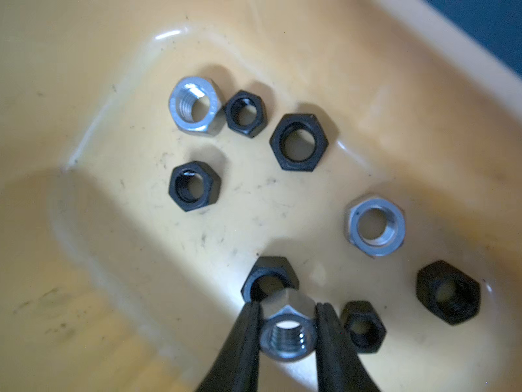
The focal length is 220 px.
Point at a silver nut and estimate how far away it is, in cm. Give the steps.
Pixel: (288, 338)
Edges: (262, 324), (315, 324)
Apparent span = 315 - 262 = 53 px
Actual span ~ 1.9 cm
Depth = focal length * actual span / apparent span = 220 * 1.9 / 53 = 7.9 cm
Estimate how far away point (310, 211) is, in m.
0.109
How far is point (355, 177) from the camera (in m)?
0.107
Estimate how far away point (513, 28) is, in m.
0.100
